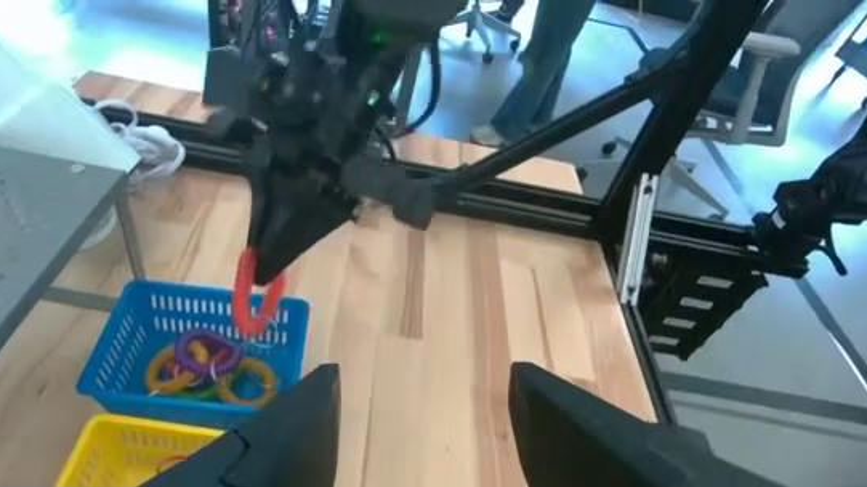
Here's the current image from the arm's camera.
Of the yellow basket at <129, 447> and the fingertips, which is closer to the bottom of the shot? The yellow basket at <129, 447> is closer to the bottom edge than the fingertips.
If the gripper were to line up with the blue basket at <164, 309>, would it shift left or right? The lateral correction needed for the blue basket at <164, 309> is to the left.
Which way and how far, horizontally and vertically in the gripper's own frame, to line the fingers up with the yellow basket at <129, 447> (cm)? To center the yellow basket at <129, 447> on the tool axis, the gripper moves 18.9 cm left and 17.0 cm down.
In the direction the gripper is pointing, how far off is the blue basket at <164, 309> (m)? The approach depth from the fingertips to the blue basket at <164, 309> is about 0.320 m.
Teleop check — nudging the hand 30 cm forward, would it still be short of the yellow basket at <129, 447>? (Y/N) N.
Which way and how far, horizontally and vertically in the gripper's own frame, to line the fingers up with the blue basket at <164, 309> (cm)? The alignment correction needed for the blue basket at <164, 309> in the gripper's own frame is 20.1 cm left and 11.2 cm down.
